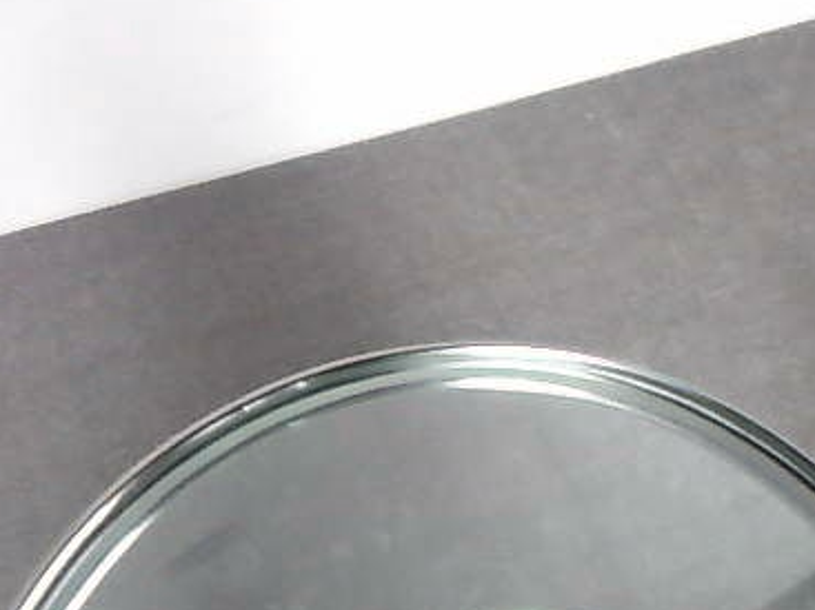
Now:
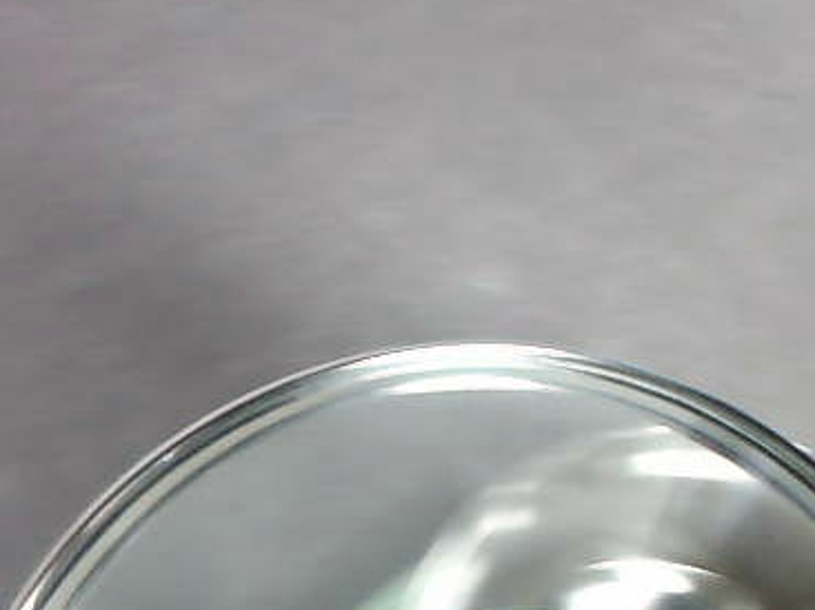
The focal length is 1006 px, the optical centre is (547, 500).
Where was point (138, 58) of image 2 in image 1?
[718, 184]
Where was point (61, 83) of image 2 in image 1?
[652, 191]
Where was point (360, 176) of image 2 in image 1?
out of view
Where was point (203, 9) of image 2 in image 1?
[777, 154]
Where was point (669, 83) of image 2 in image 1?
out of view
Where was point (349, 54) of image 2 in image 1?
out of view
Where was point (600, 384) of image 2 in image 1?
moved
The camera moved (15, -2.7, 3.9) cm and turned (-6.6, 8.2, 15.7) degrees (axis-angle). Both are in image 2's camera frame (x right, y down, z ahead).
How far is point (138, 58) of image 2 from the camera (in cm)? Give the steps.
Match in image 1: (718, 184)
Lens distortion: small
With the camera's turn undone = (718, 184) rotated by (6.6, -8.2, -15.7) degrees = (467, 39)
Parallax in x = 467 - 138 = 329 px
Pixels from centre = 467 - 547 = -80 px
Depth = (focal length * move right - pixels from centre * move ahead) / parallax = (1006 * 15 - (-80) * 3.9) / 329 = (15090 - (-312)) / 329 = 15402 / 329 = 46.8 cm
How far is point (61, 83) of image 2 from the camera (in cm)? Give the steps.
Match in image 1: (652, 191)
Lens distortion: small
With the camera's turn undone = (652, 191) rotated by (6.6, -8.2, -15.7) degrees = (403, 62)
Parallax in x = 403 - 61 = 342 px
Pixels from centre = 403 - 547 = -144 px
Depth = (focal length * move right - pixels from centre * move ahead) / parallax = (1006 * 15 - (-144) * 3.9) / 342 = (15090 - (-561.6)) / 342 = 15651.6 / 342 = 45.8 cm
